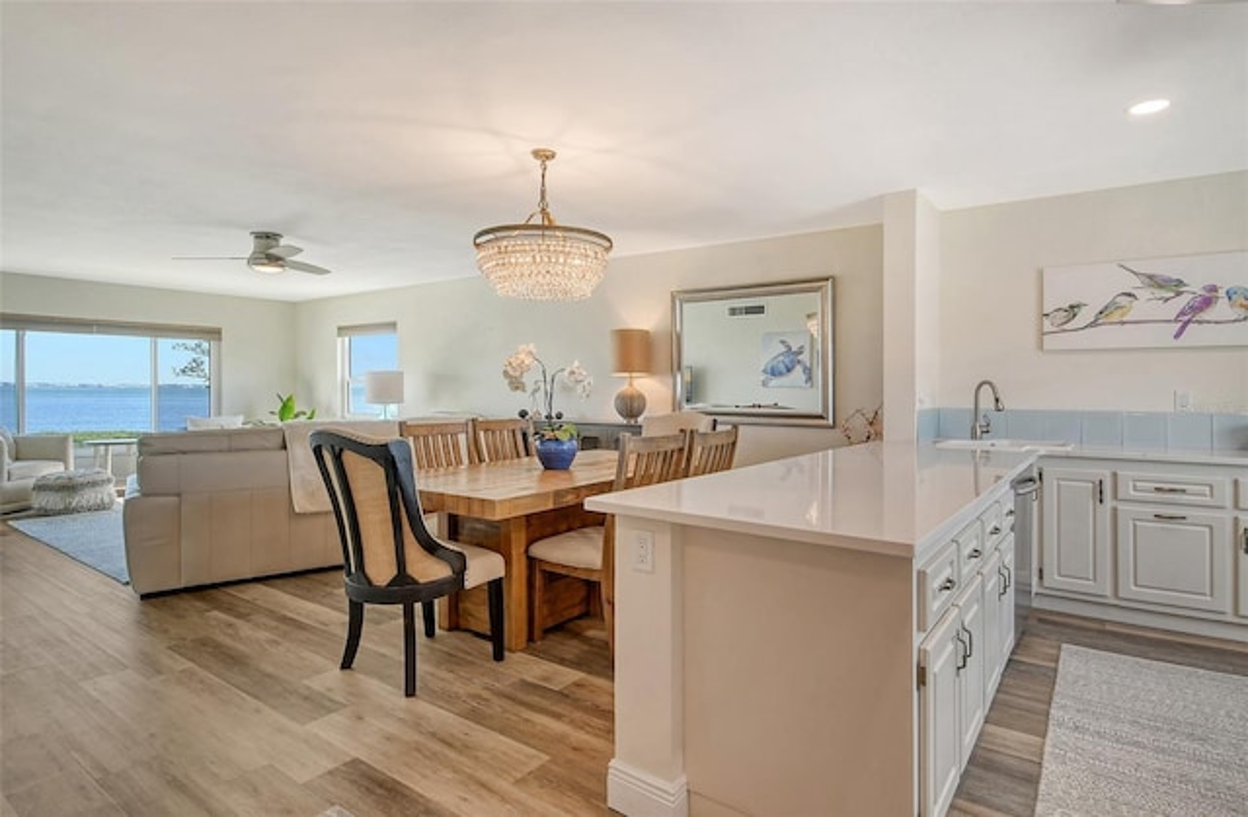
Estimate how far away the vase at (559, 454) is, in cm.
342.0
